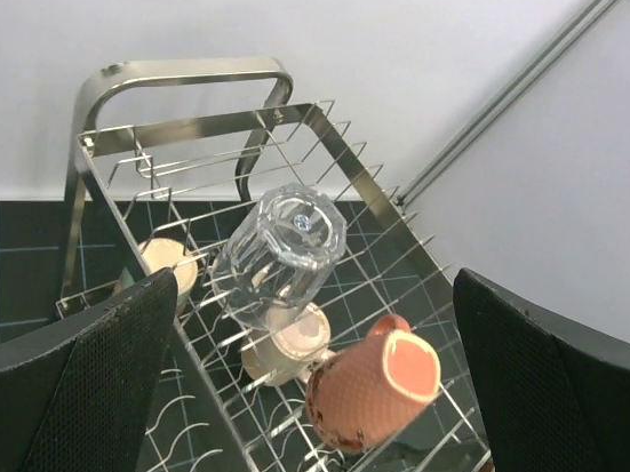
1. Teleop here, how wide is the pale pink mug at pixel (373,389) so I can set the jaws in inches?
That'd be about 2.4 in.
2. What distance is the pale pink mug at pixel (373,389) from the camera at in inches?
The depth is 10.7 in.
